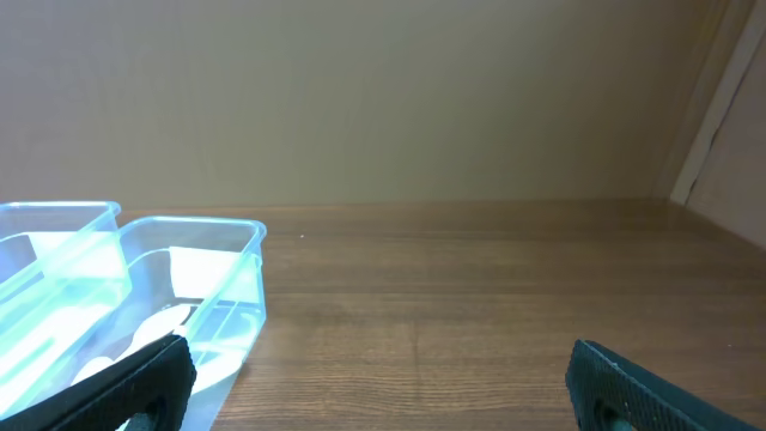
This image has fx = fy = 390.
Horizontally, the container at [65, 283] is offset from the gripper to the left.
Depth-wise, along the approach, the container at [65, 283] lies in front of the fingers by 204 mm.
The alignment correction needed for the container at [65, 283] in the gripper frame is 273 mm to the left and 121 mm down.
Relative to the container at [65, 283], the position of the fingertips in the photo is lower.
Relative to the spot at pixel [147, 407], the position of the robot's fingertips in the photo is higher.
